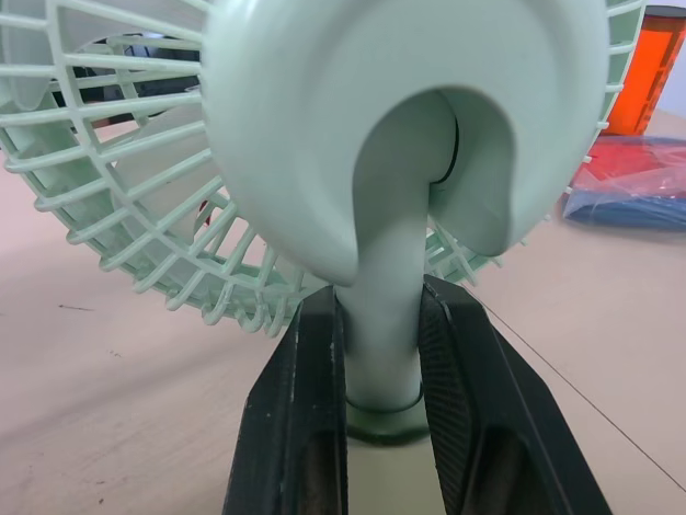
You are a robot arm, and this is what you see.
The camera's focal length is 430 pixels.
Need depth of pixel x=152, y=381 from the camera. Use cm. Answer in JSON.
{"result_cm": 23.5}
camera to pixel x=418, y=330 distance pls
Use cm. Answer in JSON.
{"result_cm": 8.5}
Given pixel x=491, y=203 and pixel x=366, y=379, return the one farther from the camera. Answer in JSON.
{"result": "pixel x=366, y=379"}
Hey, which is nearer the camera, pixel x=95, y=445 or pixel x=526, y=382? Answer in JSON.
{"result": "pixel x=526, y=382"}
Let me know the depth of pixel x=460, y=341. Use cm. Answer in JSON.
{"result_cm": 6.6}
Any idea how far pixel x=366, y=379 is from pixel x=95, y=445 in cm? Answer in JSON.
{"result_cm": 18.4}
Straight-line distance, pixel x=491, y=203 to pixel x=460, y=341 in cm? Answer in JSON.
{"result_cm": 2.2}
